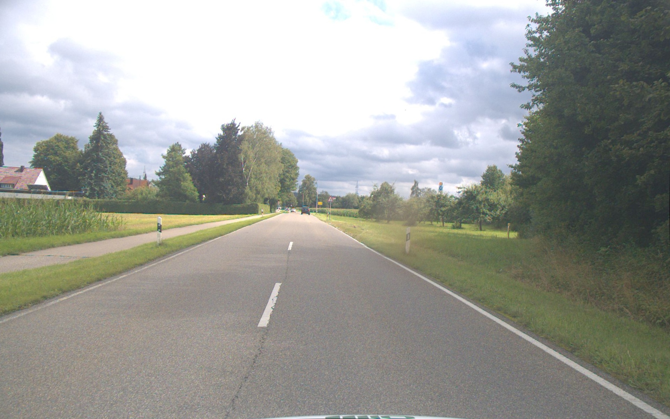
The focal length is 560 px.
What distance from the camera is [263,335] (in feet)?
22.2

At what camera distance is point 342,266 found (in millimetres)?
14292

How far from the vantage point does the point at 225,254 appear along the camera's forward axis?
16.9 m

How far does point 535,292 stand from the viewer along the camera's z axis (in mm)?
10976

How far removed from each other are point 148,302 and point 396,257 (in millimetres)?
10013

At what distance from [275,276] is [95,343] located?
5955 mm

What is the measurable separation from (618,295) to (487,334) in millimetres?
3763

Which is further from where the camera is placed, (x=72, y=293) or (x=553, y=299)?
(x=553, y=299)

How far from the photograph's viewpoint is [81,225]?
2811 centimetres

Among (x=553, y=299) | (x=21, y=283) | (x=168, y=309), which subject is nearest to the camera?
(x=168, y=309)

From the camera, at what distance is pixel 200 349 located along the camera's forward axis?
6.08 m

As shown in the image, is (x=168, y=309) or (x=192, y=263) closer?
(x=168, y=309)

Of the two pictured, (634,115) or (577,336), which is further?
(634,115)

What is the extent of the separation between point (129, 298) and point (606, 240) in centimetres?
1216

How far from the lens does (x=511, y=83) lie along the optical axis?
17.9 m

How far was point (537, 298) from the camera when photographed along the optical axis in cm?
1010

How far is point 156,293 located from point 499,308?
18.8ft

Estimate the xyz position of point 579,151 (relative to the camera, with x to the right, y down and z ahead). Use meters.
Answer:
(6.11, -1.32, 14.38)

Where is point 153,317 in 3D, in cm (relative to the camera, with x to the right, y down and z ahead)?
(-256, 145, 771)

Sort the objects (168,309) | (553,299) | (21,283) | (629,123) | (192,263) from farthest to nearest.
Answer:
1. (192,263)
2. (629,123)
3. (21,283)
4. (553,299)
5. (168,309)

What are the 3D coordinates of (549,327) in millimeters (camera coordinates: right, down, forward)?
(2640, 1464, 7116)

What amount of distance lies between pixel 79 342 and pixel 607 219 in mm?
13109

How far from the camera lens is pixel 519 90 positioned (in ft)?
59.4
